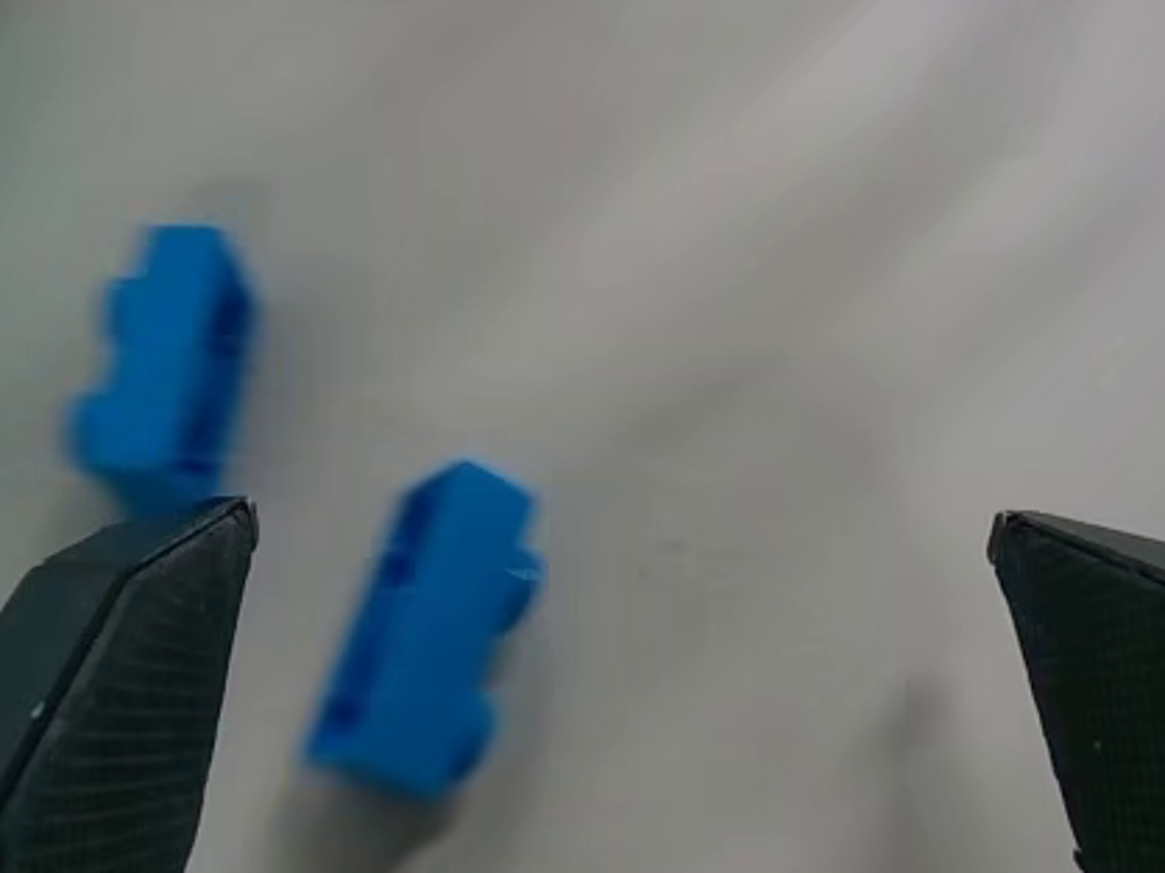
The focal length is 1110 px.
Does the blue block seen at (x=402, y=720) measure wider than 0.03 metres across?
Nope.
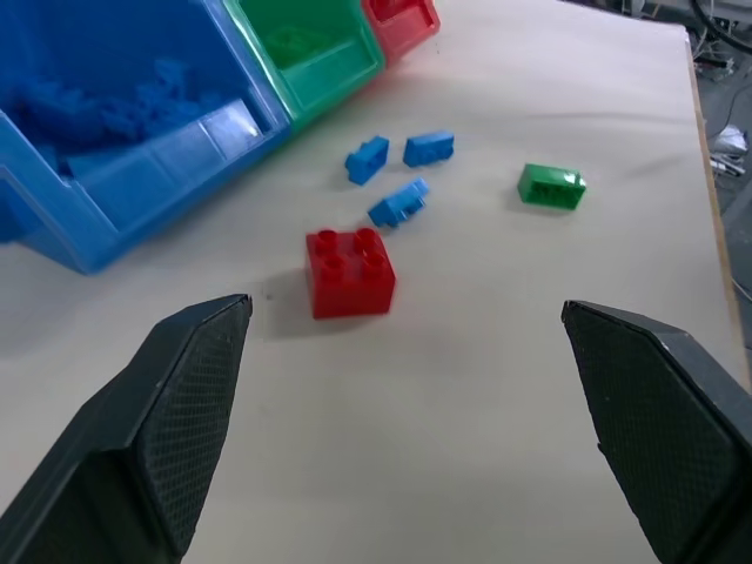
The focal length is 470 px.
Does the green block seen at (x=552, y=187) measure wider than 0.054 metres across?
Nope.
